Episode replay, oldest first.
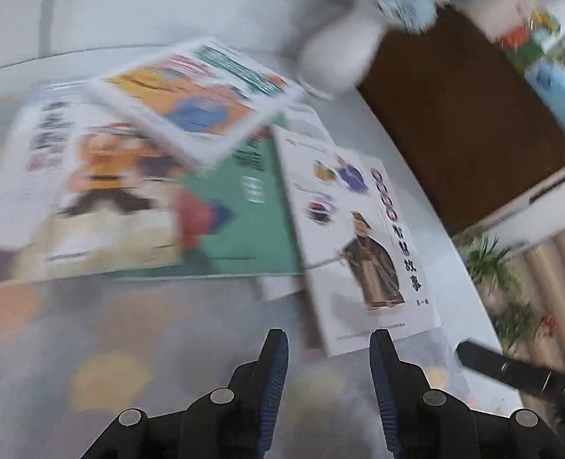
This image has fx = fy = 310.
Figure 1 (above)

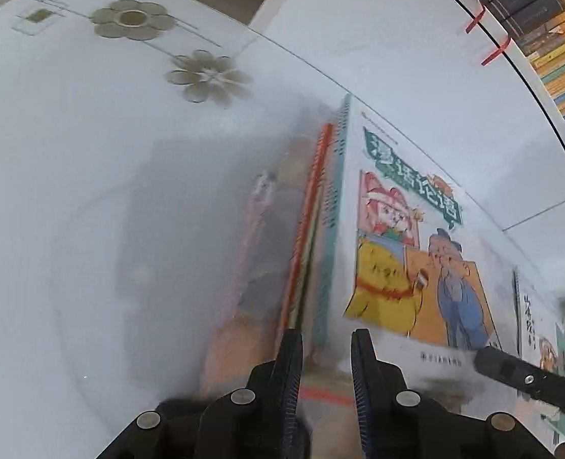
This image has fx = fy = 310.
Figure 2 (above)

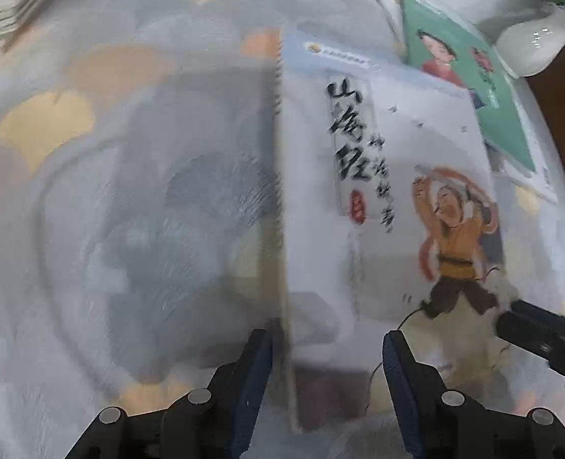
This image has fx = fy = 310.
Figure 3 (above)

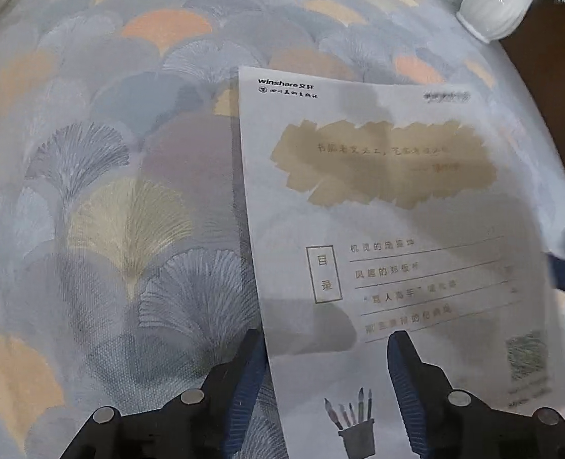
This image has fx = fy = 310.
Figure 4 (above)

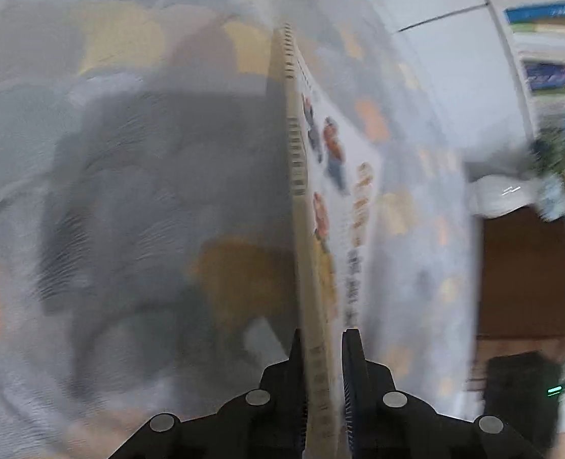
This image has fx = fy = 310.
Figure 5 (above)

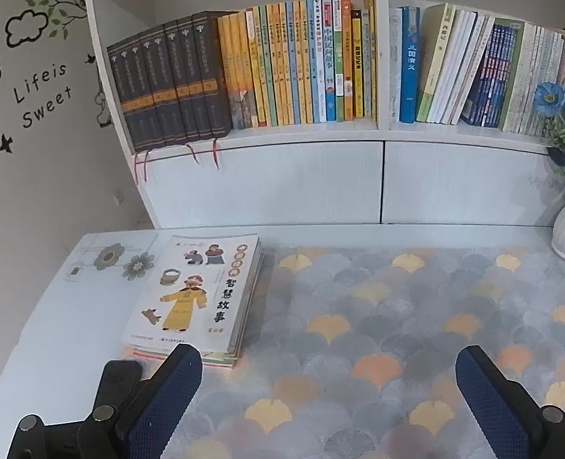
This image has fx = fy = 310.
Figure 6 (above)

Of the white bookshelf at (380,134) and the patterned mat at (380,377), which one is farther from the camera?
white bookshelf
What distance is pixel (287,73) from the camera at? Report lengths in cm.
48.0
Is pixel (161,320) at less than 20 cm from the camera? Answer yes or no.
no
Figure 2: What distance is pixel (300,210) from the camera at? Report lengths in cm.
20.3
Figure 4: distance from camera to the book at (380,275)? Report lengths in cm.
15.6
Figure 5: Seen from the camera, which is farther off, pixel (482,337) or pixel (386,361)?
pixel (482,337)
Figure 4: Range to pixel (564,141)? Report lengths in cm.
33.2
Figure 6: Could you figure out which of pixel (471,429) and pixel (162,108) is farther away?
pixel (162,108)
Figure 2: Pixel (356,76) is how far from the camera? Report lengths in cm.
31.4
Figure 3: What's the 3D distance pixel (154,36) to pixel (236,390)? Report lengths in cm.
19.3
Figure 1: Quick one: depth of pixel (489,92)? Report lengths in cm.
32.6
